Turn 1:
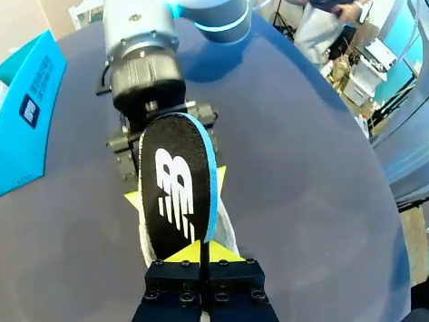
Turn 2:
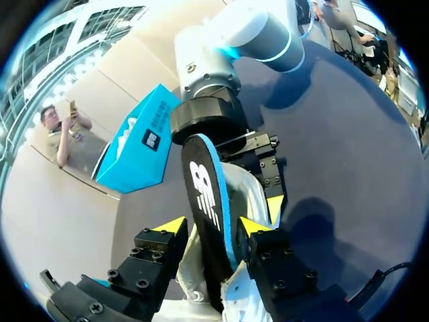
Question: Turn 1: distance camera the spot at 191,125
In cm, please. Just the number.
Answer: 11.4

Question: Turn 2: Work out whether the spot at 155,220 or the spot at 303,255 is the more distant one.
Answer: spot at 155,220

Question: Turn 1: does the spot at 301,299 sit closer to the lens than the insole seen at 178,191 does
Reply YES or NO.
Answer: NO

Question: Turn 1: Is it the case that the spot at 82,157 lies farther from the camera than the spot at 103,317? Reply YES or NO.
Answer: YES

